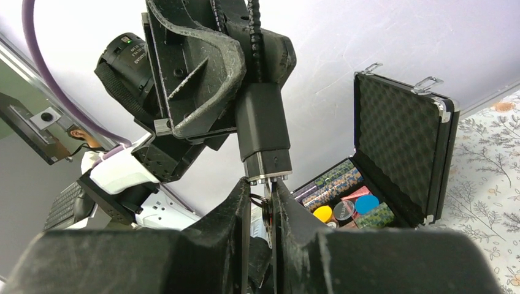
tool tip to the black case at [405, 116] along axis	25 cm
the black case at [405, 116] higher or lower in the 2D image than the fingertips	Higher
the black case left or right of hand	Right
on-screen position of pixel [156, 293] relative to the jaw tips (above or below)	Below
